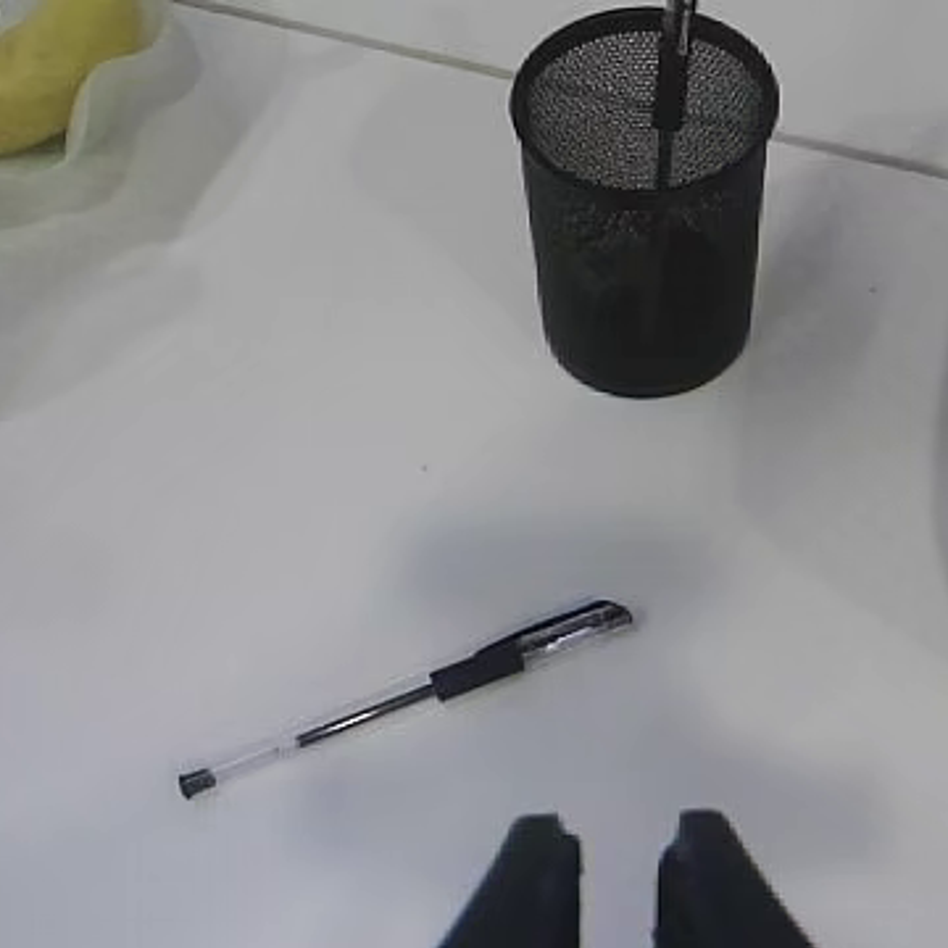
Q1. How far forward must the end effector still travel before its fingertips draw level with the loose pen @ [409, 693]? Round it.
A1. 0.27 metres along the approach axis.

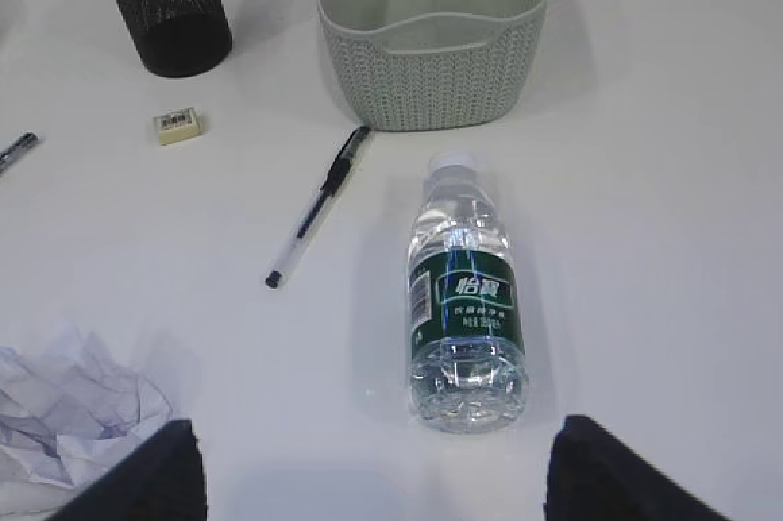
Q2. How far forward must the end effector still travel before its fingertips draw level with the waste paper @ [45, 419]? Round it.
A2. 0.18 metres along the approach axis.

